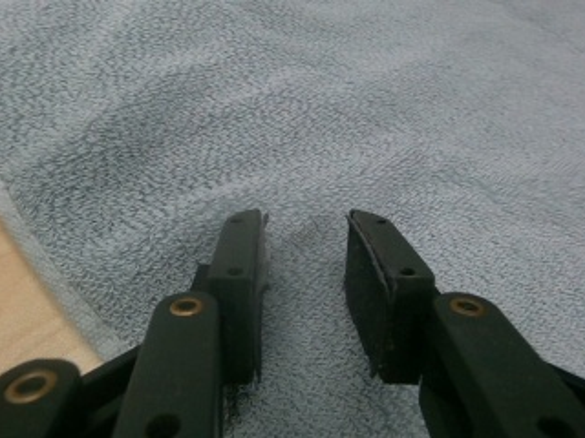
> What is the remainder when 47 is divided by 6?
The remainder when 47 is divided by 6 is 5.
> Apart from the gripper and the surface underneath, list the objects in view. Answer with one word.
Towel
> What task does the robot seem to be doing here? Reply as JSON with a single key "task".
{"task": "handling a towel, perhaps to grasp or fold it"}
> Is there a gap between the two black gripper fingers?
Yes, they are apart.
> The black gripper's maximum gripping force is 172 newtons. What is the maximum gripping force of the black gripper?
The black gripper's maximum gripping force is 172 newtons.
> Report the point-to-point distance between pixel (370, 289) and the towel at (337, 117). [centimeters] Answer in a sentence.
The vector from pixel (370, 289) to the towel at (337, 117) has a length of 9.6 cm.
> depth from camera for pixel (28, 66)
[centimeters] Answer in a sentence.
The picture puts pixel (28, 66) at a depth of 12.2 cm.
